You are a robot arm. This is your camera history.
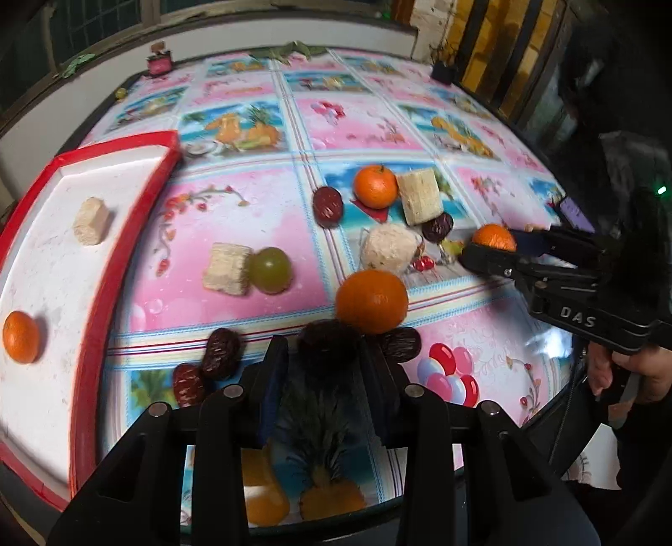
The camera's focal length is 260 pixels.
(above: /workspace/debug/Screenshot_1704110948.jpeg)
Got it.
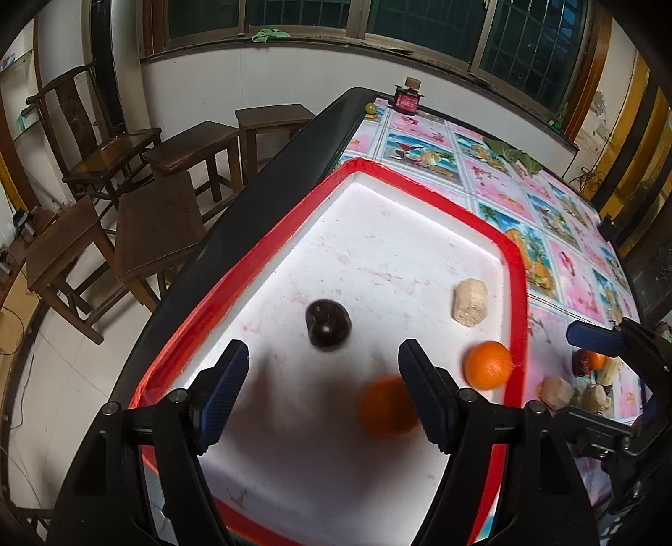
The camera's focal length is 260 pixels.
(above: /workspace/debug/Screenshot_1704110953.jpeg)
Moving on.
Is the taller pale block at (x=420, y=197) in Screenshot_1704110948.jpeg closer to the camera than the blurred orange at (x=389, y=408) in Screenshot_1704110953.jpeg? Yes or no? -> No.
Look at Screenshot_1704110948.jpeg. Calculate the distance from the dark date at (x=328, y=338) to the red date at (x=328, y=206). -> Around 8.9 centimetres.
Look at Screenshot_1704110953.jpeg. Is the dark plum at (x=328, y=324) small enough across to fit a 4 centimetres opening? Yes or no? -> Yes.
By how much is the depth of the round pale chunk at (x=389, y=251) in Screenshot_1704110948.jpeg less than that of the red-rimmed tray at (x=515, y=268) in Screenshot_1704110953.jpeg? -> 6.9 centimetres.
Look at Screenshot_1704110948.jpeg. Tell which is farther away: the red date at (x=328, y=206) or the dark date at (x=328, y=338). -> The red date.
